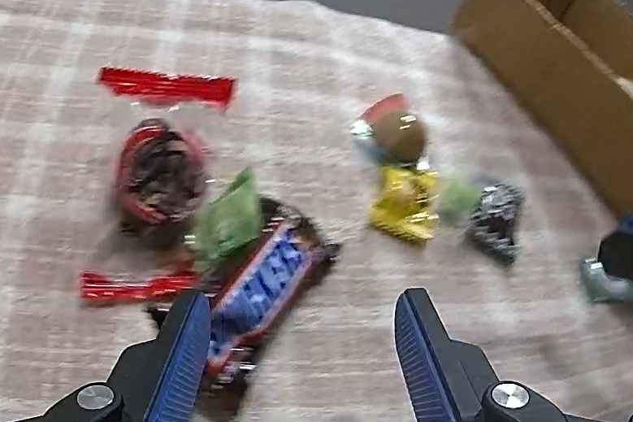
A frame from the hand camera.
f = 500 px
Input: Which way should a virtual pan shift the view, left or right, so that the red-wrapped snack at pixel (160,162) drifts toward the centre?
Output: left
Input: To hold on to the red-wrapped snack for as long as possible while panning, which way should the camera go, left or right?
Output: left
